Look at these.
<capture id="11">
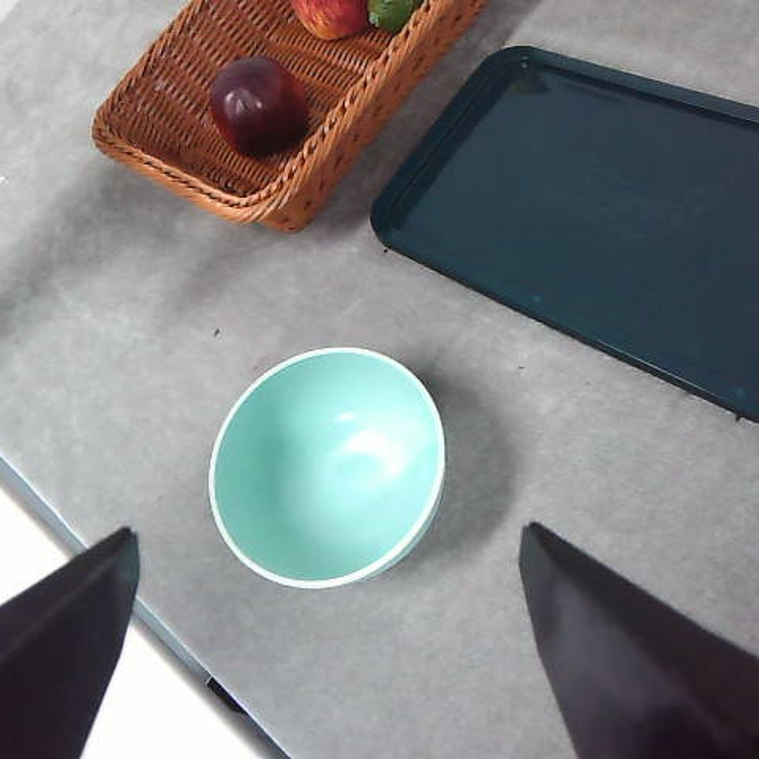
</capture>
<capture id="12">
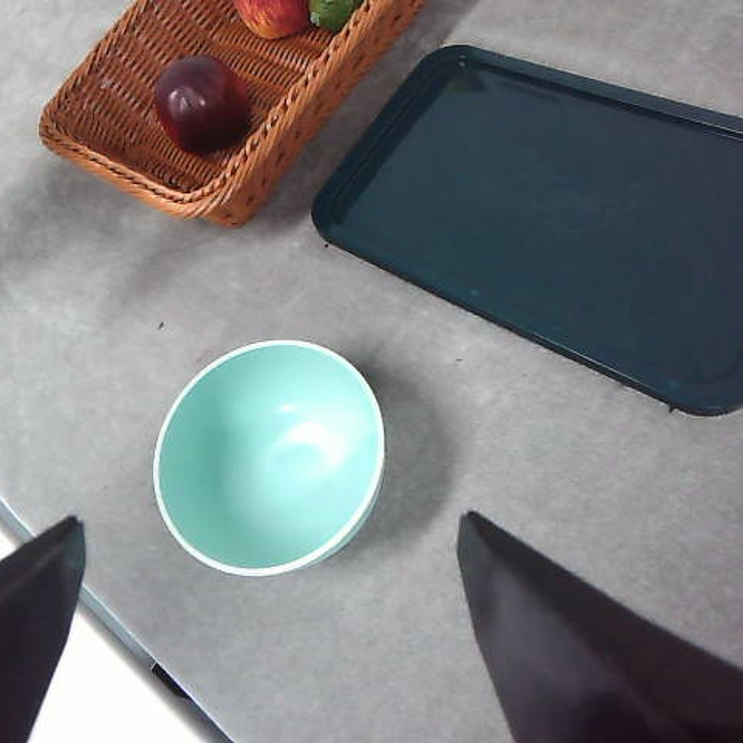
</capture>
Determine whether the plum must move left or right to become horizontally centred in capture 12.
right

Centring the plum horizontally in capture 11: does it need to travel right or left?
right

